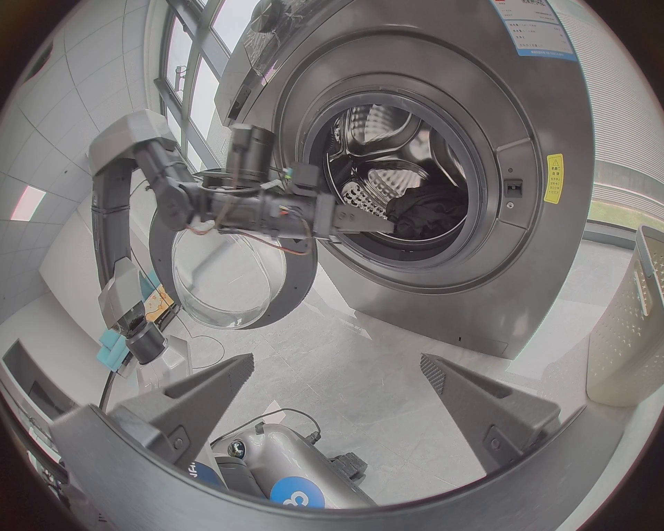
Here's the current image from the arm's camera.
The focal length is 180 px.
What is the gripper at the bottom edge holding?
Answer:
The gripper's jaws are open and holding nothing.
Guess how far the surface at (386, 286) is from the lens. Measure in centimetres.
Answer:
43.9
How far does the surface at (306, 380) lie from the point of view of this shot? Measure in centimetres.
Answer:
58.3
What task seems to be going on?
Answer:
Handling laundry at a washing machine
Is the spot near (230, 277) nearer to the point the photo was taken from than the surface at (344, 417)? True or false?
Answer:
True
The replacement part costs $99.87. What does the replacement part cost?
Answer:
The replacement part costs $99.87.
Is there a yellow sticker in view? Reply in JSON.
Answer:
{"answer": "yes"}
Tell me how far it is between the surface at (344, 417) and the spot near (230, 277). Measure in centimetres.
Answer:
50.2
